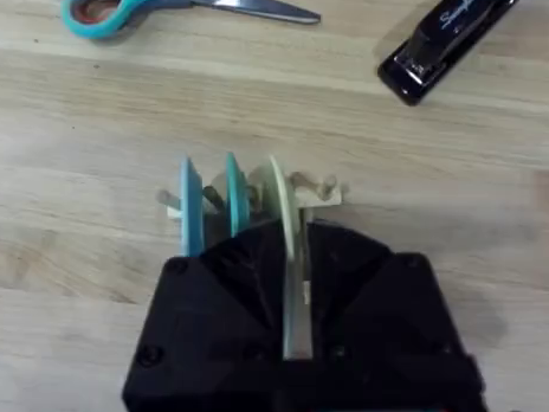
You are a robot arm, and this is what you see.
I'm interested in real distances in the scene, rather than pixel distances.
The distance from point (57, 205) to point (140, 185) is 6 cm.
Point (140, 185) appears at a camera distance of 33 cm.
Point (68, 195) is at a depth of 33 cm.
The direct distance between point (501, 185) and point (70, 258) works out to 33 cm.
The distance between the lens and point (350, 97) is 34 cm.
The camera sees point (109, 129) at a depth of 34 cm.
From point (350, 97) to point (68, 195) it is 23 cm.
